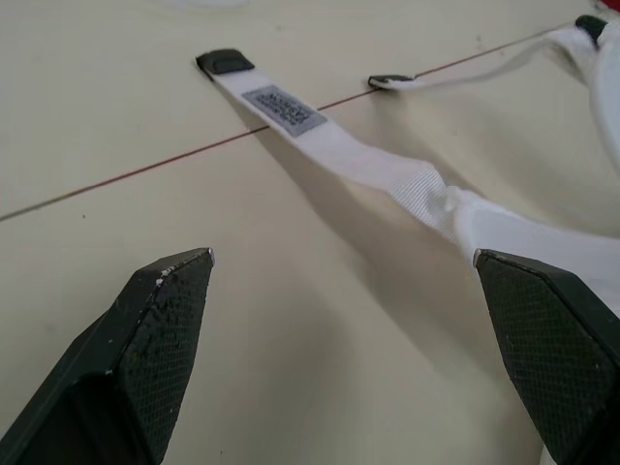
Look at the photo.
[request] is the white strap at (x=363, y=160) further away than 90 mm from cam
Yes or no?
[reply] Yes.
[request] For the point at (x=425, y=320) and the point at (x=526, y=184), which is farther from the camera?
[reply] The point at (x=526, y=184).
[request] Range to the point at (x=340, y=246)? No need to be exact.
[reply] ~144 mm.
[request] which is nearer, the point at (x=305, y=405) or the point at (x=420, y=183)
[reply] The point at (x=305, y=405).
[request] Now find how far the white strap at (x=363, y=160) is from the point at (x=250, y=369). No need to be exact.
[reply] ~98 mm.
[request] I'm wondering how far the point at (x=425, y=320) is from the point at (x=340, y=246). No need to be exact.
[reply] ~40 mm.
